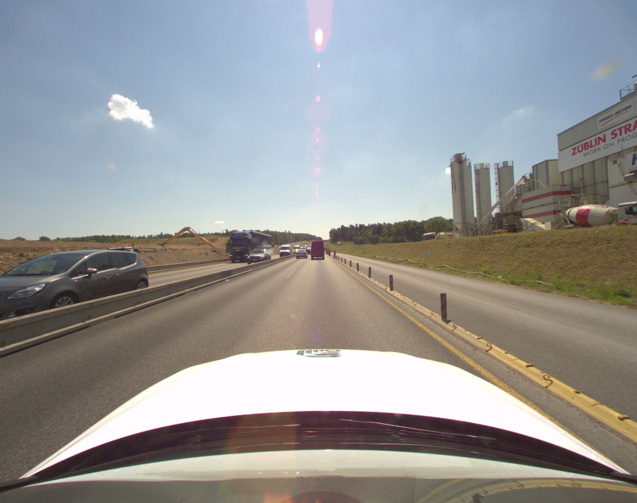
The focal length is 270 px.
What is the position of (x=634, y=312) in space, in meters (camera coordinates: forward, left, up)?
(6.31, -7.23, -1.38)

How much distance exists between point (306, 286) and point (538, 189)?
45499 millimetres

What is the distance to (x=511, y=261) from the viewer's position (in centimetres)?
1680

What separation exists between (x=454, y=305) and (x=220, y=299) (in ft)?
22.1

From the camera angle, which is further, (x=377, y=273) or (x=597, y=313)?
(x=377, y=273)

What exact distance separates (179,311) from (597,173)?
49.8m

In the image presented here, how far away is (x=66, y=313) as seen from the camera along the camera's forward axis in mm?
5007

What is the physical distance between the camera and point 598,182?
35.1 metres

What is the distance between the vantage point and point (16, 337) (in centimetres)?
421

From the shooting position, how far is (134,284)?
8389mm

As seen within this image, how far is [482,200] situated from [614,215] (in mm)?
33941

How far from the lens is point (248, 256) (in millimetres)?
33940

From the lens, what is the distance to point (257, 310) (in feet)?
22.0

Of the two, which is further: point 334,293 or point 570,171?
point 570,171

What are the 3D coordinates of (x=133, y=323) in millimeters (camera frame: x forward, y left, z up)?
(5680, 3907, -1495)

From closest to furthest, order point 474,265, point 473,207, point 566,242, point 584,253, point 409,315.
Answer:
1. point 409,315
2. point 584,253
3. point 566,242
4. point 474,265
5. point 473,207

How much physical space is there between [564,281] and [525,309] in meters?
7.24

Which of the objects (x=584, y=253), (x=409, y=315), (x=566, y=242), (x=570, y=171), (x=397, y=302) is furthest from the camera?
(x=570, y=171)

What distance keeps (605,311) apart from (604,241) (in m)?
9.32

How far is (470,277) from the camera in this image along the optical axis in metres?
14.1

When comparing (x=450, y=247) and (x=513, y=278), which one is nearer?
(x=513, y=278)

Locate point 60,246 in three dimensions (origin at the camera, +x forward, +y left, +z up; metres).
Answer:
(42.65, 41.25, 0.81)

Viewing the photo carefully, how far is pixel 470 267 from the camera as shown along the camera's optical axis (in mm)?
19452
